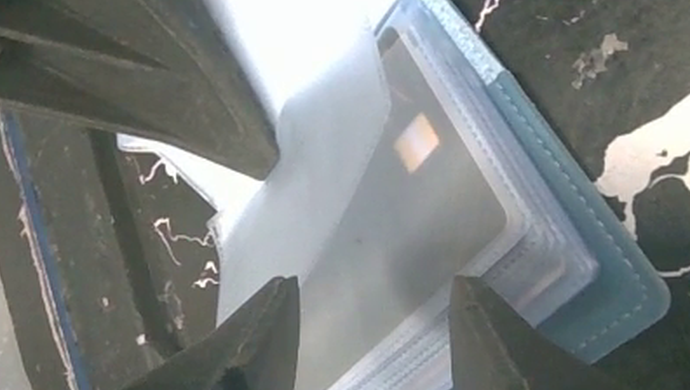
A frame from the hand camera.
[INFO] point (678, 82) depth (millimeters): 132
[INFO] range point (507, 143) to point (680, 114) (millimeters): 33
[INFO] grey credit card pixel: (410, 204)
